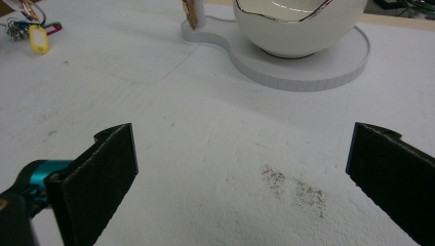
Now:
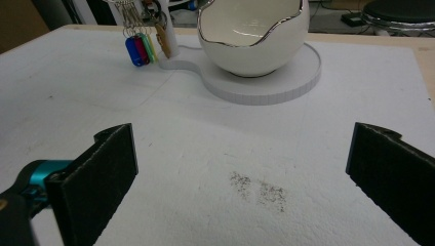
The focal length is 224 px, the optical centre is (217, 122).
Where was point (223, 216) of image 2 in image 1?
[253, 215]
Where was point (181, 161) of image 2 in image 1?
[206, 147]
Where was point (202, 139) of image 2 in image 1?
[230, 125]
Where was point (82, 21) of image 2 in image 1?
out of view
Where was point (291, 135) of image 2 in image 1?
[332, 130]
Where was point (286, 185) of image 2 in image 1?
[326, 186]
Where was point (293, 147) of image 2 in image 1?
[335, 143]
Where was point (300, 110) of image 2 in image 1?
[342, 101]
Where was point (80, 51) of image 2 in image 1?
[97, 14]
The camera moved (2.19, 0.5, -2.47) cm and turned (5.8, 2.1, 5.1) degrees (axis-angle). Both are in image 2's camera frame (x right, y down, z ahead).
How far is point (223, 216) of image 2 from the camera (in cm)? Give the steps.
Match in image 1: (253, 215)
Lens distortion: small
Without the rotation = (253, 215) rotated by (-5.8, -2.1, -5.1) degrees = (256, 239)
Parallax in x = 256 - 223 = 33 px
Pixels from centre = 256 - 217 = 39 px
Depth = (focal length · move right - pixels from centre · move ahead) / parallax = (224 · 2.19 - 39 · (-2.47)) / 33 = (490.56 - (-96.33)) / 33 = 586.89 / 33 = 17.8 cm
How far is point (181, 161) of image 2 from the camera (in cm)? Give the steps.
Match in image 1: (206, 147)
Lens distortion: small
Without the rotation = (206, 147) rotated by (-5.8, -2.1, -5.1) degrees = (201, 172)
Parallax in x = 201 - 181 = 20 px
Pixels from centre = 201 - 217 = -16 px
Depth = (focal length · move right - pixels from centre · move ahead) / parallax = (224 · 2.19 - (-16) · (-2.47)) / 20 = (490.56 - 39.52) / 20 = 451.04 / 20 = 22.6 cm
